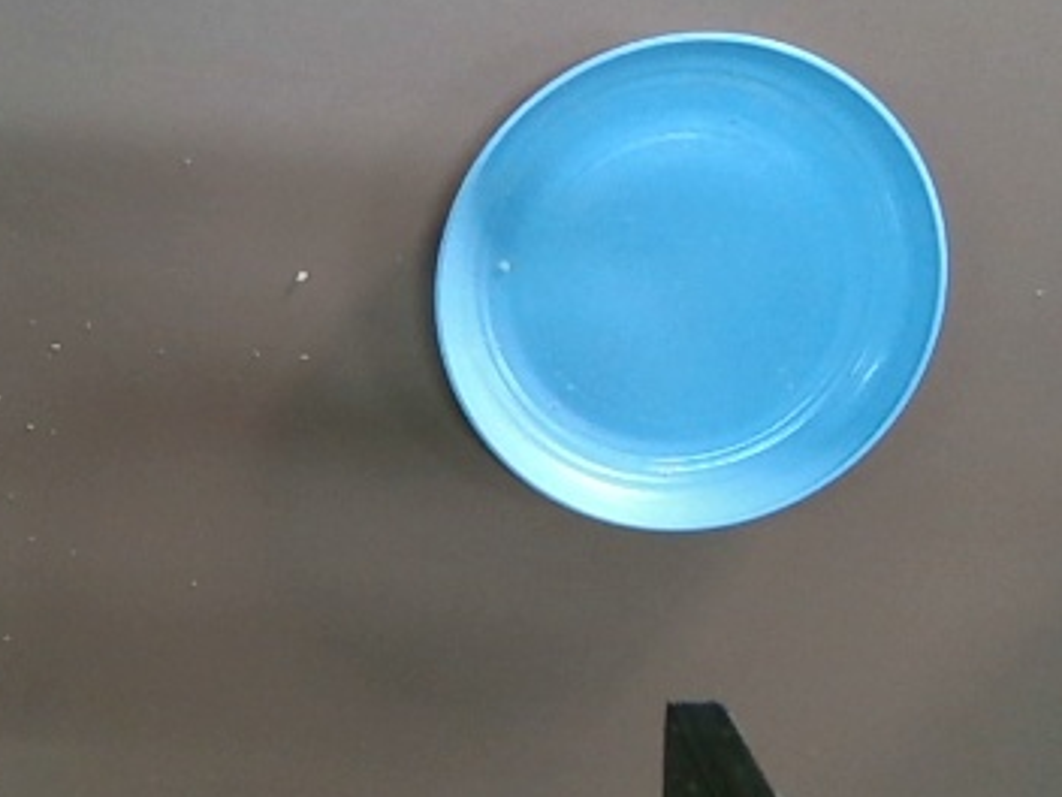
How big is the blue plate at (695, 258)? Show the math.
Real span ≈ 19.8 cm
Opposite edges: (506, 464), (873, 97)
Span in the image = √((873 - 506)² + (464 - 97)²) = 519 px
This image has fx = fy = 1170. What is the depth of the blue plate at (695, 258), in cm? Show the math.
Distance = focal length × real span / span in the image = 1170 × 19.8 / 519 = 44.6 cm
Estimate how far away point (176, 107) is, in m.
0.449
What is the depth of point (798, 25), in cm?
45.2
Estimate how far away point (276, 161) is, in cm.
45.6
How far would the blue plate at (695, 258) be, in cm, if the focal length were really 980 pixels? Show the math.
Distance = focal length × real span / span in the image = 980 × 19.8 / 519 = 37.4 cm
